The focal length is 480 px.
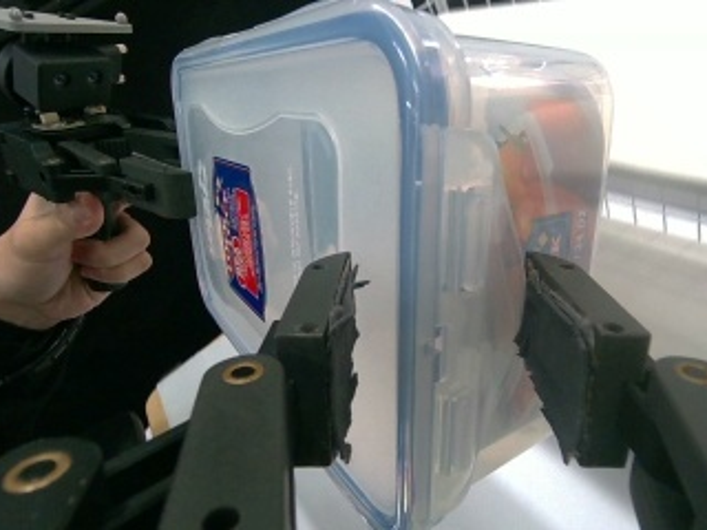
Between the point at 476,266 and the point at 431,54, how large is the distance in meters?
0.048

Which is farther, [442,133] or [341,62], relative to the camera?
[341,62]

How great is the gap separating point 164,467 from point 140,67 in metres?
1.189

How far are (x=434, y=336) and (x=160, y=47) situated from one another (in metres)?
1.170

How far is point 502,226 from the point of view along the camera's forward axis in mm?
115

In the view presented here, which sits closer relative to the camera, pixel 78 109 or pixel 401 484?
pixel 401 484

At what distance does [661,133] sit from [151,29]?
1029mm

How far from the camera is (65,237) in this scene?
12.30 inches

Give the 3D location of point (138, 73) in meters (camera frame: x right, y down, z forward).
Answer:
(-0.464, -0.415, 1.082)

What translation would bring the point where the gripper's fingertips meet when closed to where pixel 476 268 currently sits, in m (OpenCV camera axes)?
(0.010, -0.006, 0.001)

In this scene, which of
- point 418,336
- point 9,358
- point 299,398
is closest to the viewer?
point 299,398

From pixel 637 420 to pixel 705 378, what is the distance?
12 mm

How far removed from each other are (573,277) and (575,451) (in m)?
0.033

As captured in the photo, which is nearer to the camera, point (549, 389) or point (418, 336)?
point (549, 389)

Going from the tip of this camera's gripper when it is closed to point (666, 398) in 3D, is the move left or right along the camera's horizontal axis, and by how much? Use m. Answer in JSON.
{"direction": "right", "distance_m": 0.024}

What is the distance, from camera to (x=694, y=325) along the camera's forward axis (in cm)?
29.2

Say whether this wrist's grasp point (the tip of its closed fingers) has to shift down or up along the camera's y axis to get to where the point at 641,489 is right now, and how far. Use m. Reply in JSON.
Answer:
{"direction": "down", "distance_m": 0.028}

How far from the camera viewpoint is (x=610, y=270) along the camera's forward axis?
35.6 centimetres

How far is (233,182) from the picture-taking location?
22.4 centimetres

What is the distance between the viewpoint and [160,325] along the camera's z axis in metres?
1.294

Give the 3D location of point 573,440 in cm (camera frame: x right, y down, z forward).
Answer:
(3.8, 3.0, 7.9)

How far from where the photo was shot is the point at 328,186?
0.157 meters

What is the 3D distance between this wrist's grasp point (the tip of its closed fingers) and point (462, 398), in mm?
37

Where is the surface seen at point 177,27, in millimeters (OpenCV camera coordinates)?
(-380, -519, 1081)

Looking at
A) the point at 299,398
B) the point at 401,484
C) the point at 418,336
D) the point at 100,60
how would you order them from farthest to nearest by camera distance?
the point at 100,60, the point at 401,484, the point at 418,336, the point at 299,398

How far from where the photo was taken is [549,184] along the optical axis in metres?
0.133

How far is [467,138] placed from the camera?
0.094 meters
